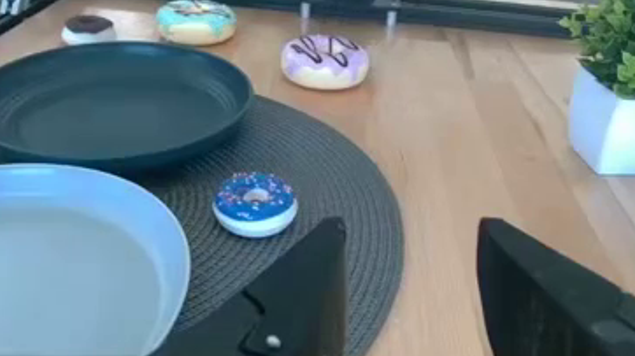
1. The gripper should back off from the tiny blue-iced donut seen at (253, 204); which way should it move sideways?
right
2. Is the small sprinkled donut seen at (323, 58) farther from the camera than the tiny blue-iced donut seen at (253, 204)? Answer farther if so, closer if not.
farther
3. Which way in the image, up or down, should the robot move the small sprinkled donut seen at (323, 58) to put it at the tiny blue-iced donut seen at (253, 204)?
down
4. Determine whether the small sprinkled donut seen at (323, 58) lies to the left or right of the gripper fingers in image coordinates.
left
